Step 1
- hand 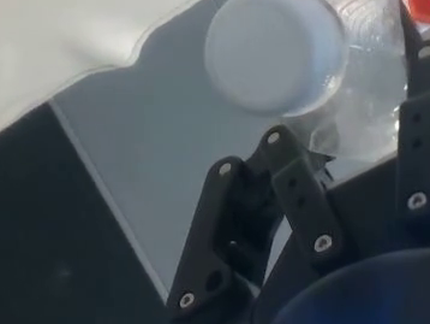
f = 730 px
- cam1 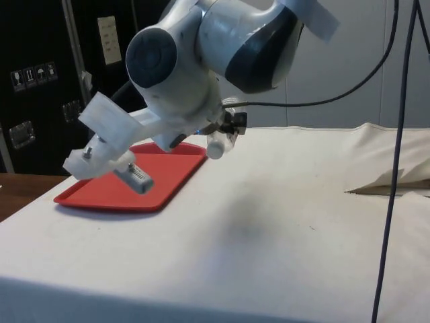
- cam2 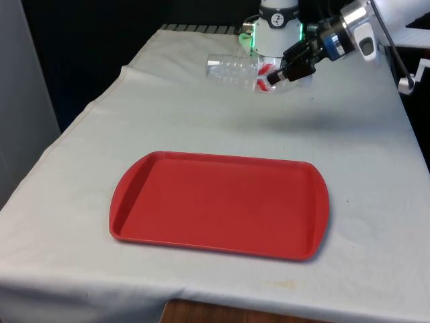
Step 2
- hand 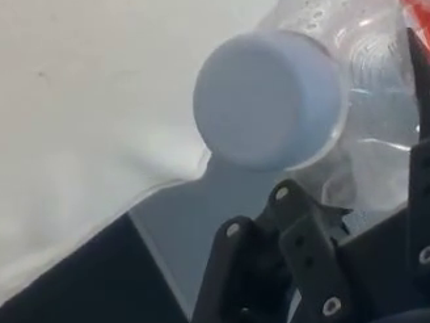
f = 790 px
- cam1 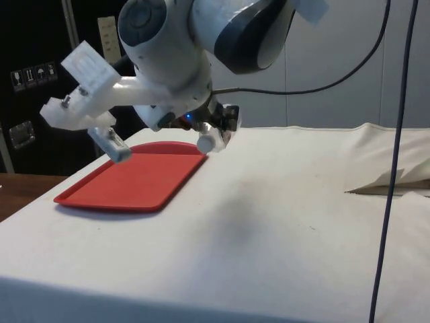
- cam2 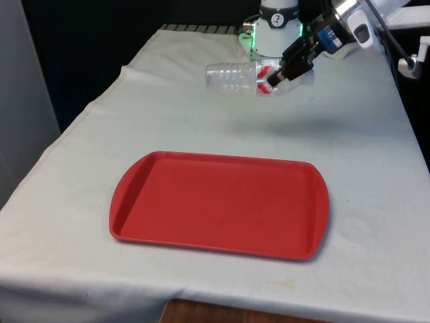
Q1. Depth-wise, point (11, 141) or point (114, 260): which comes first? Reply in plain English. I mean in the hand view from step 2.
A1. I'd say point (11, 141).

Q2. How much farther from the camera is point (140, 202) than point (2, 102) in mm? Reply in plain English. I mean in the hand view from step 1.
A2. I'd say 685 mm.

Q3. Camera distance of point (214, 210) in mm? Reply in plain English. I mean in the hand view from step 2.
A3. 1464 mm from the camera.

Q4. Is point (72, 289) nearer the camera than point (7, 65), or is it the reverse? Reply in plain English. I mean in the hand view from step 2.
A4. Point (7, 65) is closest.

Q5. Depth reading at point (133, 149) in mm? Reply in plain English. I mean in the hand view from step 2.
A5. Somewhere near 685 mm.

